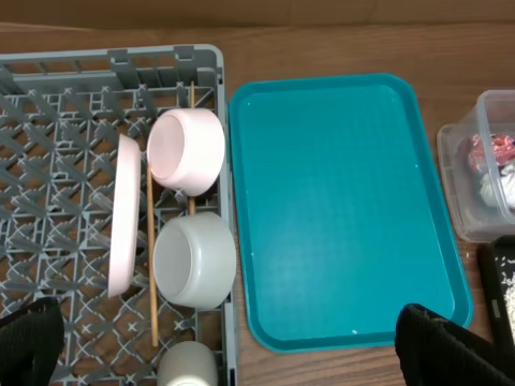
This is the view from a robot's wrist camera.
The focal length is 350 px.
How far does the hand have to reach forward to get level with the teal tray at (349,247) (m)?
0.347 meters.

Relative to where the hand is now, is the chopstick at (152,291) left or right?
Left.

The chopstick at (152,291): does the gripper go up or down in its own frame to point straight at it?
Down.

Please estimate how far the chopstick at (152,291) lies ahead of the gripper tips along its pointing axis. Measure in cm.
26.9 centimeters.

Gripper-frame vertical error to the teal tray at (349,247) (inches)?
Down: 8.6 inches.

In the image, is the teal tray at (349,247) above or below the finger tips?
Above.

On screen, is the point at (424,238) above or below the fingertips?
Above.

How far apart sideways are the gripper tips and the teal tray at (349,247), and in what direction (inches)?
Right: 6.7 inches.

